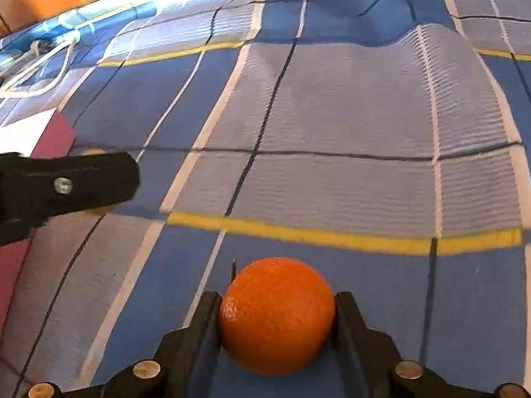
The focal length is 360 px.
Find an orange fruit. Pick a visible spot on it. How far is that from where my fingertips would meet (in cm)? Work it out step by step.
Where the fingertips would meet: at (279, 303), depth ≈ 12.9 cm
Orange fruit: at (278, 307), depth ≈ 10.0 cm
Ahead = object depth - fingertip depth = 10.0 - 12.9 = -2.9 cm
Right of the fingertips ≈ 0.0 cm
Down from the fingertips ≈ -0.7 cm
Distance = sqrt(ahead^2 + right^2 + down^2) = sqrt((-2.9)^2 + 0.0^2 + (-0.7)^2) = 3.0 cm
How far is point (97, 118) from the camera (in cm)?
25.4
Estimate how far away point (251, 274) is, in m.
0.11
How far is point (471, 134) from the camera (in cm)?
15.3
